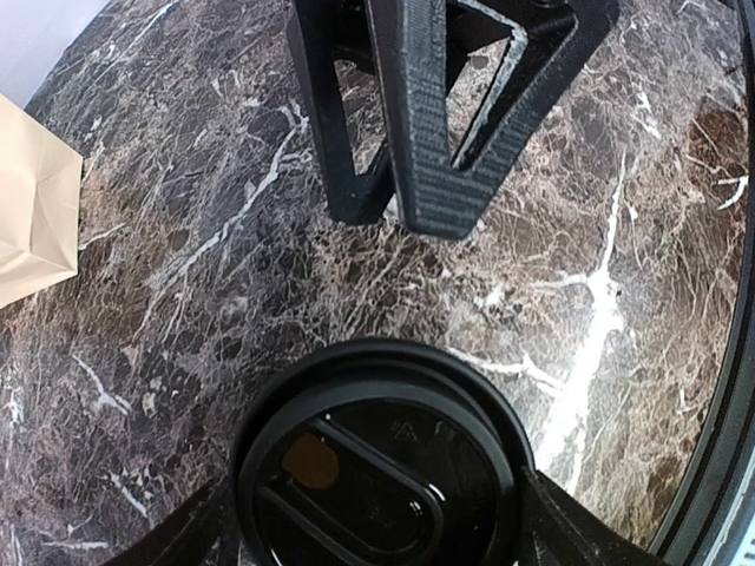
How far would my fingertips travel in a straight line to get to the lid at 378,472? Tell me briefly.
The lid at 378,472 is located 1.2 cm from the end effector's fingertips.
